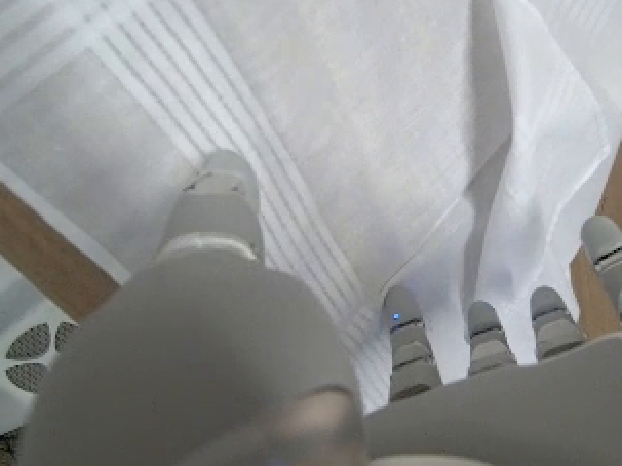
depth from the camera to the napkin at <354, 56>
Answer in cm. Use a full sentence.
The camera is separated from the napkin at <354, 56> by 17.0 cm.
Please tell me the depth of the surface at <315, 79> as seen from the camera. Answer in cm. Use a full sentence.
Looking through the camera, the surface at <315, 79> is about 16.4 cm away.
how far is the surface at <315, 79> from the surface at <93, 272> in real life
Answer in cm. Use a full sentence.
The surface at <93, 272> and the surface at <315, 79> are 9.0 cm apart.
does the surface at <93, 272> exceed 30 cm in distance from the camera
no
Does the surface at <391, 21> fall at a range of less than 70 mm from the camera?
no
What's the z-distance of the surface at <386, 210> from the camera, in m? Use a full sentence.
From where the picture was taken, the surface at <386, 210> is about 0.196 m away.
